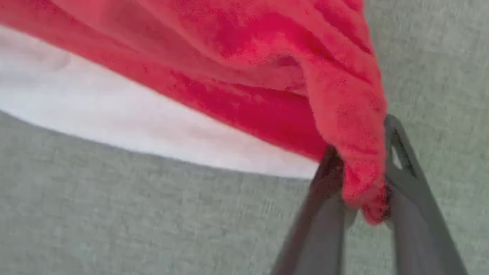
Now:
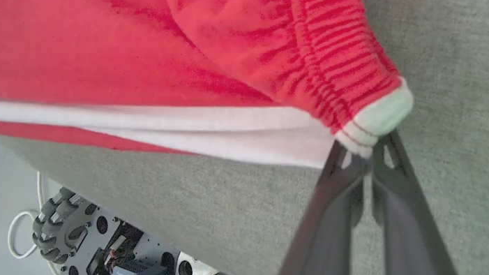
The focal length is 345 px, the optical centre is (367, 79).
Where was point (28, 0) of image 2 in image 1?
out of view
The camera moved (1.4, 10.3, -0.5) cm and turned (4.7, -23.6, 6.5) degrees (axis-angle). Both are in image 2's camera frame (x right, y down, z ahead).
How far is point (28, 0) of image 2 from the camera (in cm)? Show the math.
Same point in image 1: out of view, so can't triangulate
Estimated depth: about 18.3 cm
